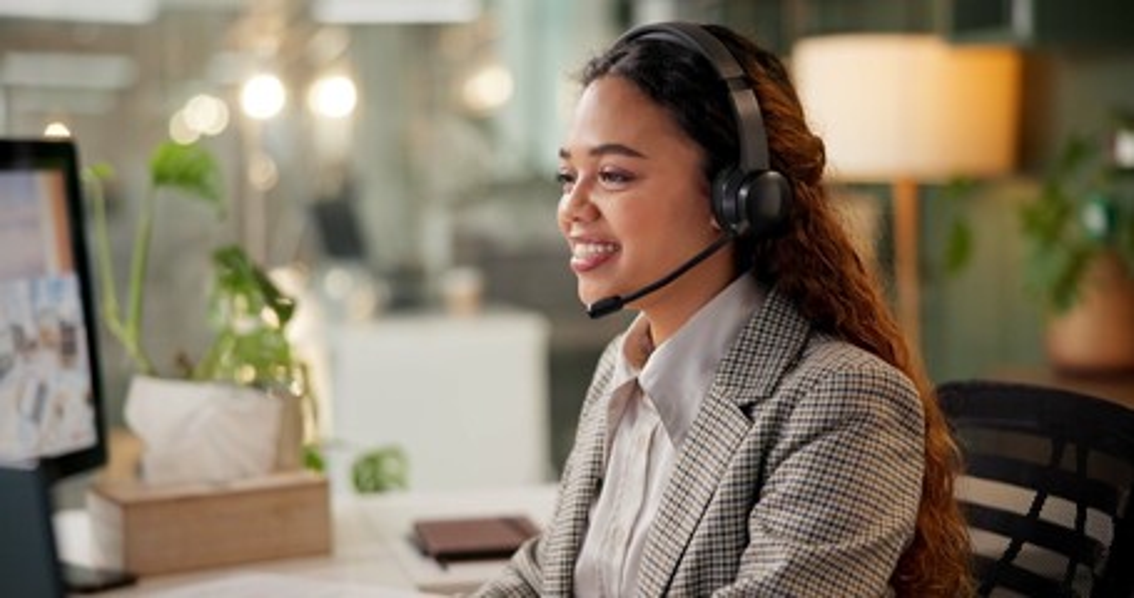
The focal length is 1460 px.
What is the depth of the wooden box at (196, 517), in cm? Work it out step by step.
Edges: (92, 530), (331, 517)
Physical span ≈ 26.4 cm
Apparent span = √((331 - 92)² + (530 - 517)²) = 239 px
Depth = focal length × physical span / apparent span = 1460 × 26.4 / 239 = 161.3 cm
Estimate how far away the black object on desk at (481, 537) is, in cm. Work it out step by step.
Edges: (410, 540), (538, 532)
Physical span ≈ 14.7 cm
Apparent span = √((538 - 410)² + (540 - 532)²) = 128 px
Depth = focal length × physical span / apparent span = 1460 × 14.7 / 128 = 167.7 cm
